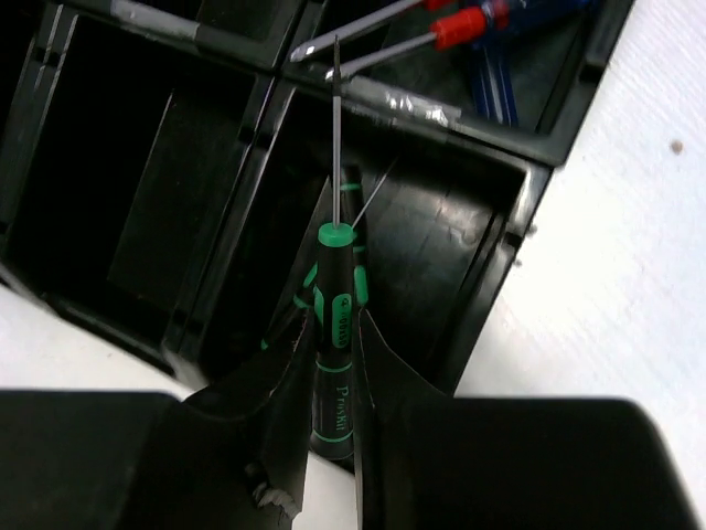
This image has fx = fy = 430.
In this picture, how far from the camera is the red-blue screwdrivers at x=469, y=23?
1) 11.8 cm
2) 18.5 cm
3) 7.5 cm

2

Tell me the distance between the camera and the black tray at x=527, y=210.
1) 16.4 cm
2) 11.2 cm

1

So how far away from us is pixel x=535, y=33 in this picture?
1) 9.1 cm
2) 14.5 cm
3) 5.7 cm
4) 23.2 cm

4

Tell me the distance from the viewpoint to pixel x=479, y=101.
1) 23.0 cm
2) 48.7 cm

1

